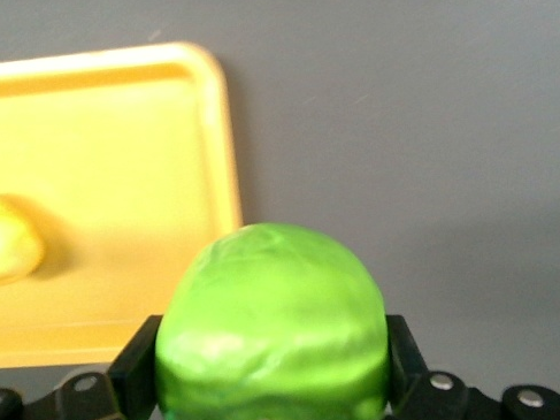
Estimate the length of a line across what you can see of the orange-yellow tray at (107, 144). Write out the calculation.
Real size ≈ 26.0 cm
Edges: (71, 55), (86, 361)
Size in pixels = sqrt((86 - 71)^2 + (361 - 55)^2) = 306 px
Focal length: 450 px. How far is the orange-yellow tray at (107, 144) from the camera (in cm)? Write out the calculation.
Distance = focal length * real size / size in pixels = 450 * 26.0 / 306 = 38.2 cm
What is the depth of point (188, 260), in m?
0.389
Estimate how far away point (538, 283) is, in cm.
37.9
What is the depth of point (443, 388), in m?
0.107
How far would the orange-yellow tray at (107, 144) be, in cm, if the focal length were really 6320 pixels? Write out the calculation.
Distance = focal length * real size / size in pixels = 6320 * 26.0 / 306 = 537.0 cm
